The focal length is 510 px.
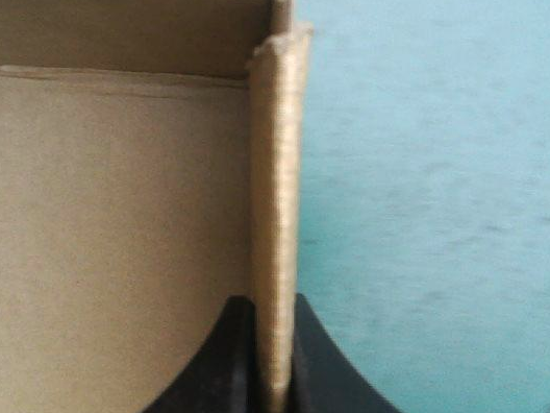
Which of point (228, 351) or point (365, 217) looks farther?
point (365, 217)

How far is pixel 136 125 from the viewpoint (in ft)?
0.561

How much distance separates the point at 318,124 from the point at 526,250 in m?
0.091

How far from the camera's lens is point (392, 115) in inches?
7.29

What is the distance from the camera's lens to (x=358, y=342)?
0.197 meters

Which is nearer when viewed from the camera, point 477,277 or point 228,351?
point 228,351

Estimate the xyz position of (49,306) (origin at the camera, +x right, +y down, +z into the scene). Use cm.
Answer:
(-7.9, 3.5, 17.9)

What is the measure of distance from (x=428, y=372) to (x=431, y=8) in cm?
13.3

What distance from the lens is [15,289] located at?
0.178 metres

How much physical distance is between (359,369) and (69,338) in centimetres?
10.7

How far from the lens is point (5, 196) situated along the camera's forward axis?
0.566 ft

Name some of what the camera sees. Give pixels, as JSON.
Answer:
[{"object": "raised wall", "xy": [276, 179]}]

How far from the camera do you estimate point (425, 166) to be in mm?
189

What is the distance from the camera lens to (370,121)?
0.185m

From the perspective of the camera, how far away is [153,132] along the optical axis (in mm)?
172

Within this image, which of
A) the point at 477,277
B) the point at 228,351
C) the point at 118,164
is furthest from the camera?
the point at 477,277

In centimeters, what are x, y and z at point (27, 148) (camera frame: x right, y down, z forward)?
(-8.3, -1.9, 17.0)

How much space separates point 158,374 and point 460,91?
14.7 cm
